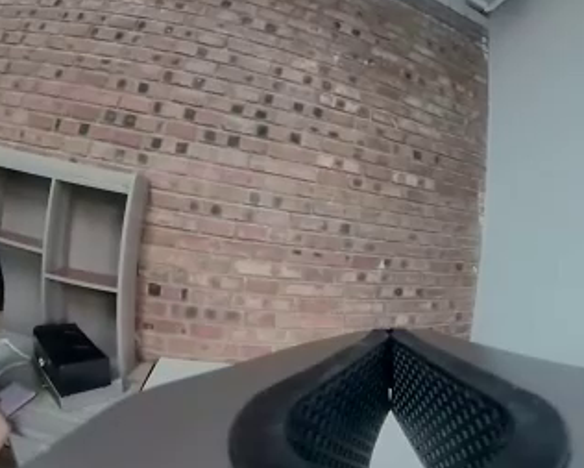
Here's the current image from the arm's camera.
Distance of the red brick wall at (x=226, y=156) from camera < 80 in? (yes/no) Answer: Yes
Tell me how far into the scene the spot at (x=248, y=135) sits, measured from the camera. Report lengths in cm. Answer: 95.4 cm
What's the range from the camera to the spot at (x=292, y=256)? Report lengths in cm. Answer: 99.8 cm
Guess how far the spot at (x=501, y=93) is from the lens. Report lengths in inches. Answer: 40.5 in
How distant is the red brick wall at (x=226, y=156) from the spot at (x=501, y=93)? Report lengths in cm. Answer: 133.6 cm
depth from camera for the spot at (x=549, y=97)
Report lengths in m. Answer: 0.776 m
